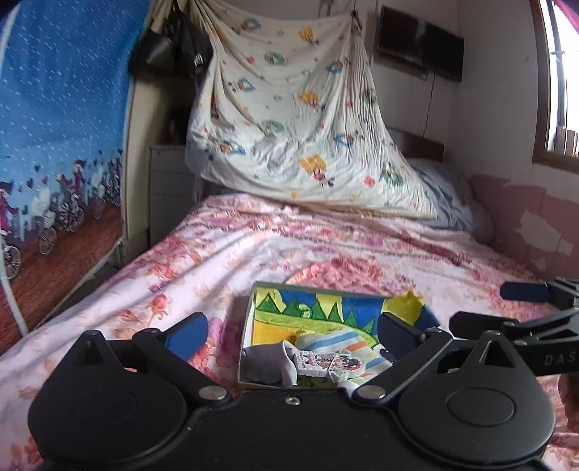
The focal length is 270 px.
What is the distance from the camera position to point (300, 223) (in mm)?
1096

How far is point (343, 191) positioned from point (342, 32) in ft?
4.326

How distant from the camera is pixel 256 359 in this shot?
0.341m

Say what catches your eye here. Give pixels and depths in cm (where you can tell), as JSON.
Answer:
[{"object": "striped sock", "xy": [338, 342], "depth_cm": 41.8}, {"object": "shallow box", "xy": [277, 323], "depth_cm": 49.1}, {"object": "blue fabric panel", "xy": [62, 126]}, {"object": "grey pillow", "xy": [449, 195], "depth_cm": 129.9}, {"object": "pink floral bedspread", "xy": [254, 246], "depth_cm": 80.7}, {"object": "cream patterned quilt", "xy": [290, 126], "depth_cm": 138.0}]

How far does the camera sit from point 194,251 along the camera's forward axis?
0.660 meters

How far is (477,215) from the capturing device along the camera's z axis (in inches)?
50.05

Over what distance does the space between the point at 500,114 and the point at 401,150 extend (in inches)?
32.54

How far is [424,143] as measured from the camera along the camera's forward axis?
70.83 inches

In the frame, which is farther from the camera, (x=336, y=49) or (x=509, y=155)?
(x=336, y=49)

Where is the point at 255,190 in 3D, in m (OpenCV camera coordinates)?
(-0.165, -0.247, 1.146)

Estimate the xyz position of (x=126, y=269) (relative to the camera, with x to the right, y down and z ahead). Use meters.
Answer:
(-0.371, 0.051, 0.514)

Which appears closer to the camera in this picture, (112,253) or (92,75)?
(92,75)

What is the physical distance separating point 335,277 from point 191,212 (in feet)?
2.215

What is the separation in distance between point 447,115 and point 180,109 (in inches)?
79.93

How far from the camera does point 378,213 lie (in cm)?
119.2

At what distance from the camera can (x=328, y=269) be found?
29.46 inches

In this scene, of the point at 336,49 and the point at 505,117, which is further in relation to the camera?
the point at 336,49

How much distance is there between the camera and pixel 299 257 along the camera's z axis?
2.582 ft
